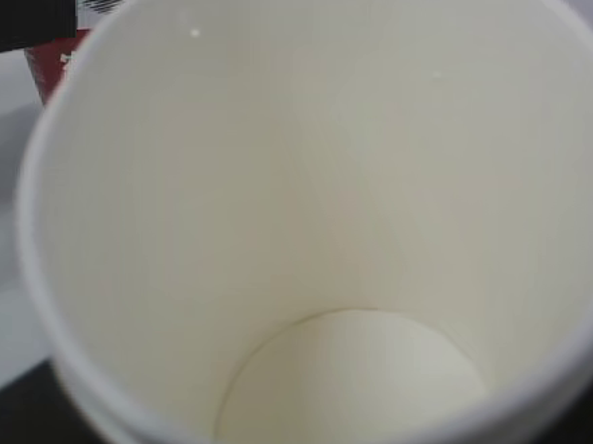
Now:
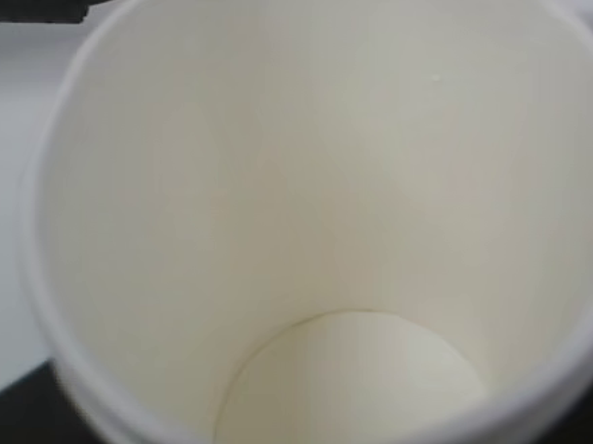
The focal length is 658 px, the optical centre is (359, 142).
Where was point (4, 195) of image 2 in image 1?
out of view
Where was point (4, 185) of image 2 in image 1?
out of view
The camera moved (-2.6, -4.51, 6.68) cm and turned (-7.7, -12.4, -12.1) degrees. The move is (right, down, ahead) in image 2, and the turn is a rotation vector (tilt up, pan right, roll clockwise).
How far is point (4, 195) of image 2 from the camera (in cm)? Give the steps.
Same point in image 1: out of view, so can't triangulate
Depth by eye ~ 27.3 cm
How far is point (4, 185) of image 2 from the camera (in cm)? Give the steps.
Same point in image 1: out of view, so can't triangulate
Depth by eye ~ 27.8 cm
